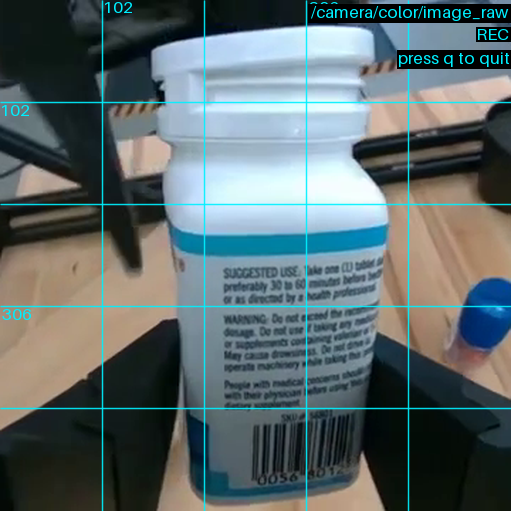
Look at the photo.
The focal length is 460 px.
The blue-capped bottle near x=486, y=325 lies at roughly 0.378 m from the camera.
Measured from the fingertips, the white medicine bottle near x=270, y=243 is 0.041 m away.
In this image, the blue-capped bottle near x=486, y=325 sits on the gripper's right.
